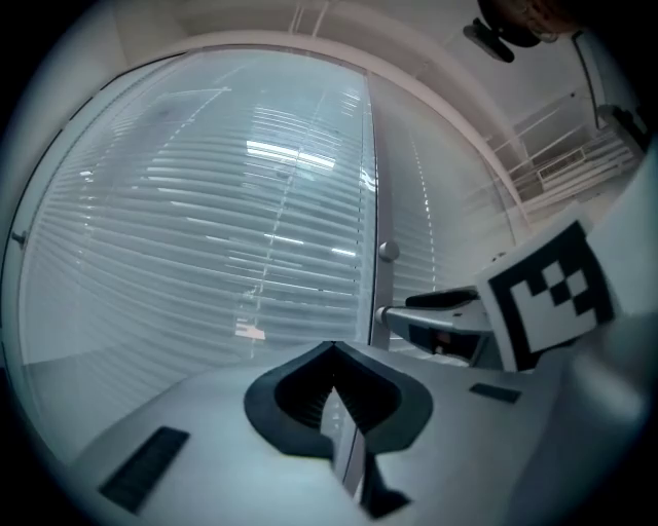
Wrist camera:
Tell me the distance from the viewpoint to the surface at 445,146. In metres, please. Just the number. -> 0.532
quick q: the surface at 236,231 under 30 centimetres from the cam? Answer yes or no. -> yes
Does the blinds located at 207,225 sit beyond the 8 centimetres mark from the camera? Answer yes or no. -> yes
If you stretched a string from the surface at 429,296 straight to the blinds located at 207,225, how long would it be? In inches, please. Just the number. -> 12.4
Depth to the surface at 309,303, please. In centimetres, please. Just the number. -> 21.4
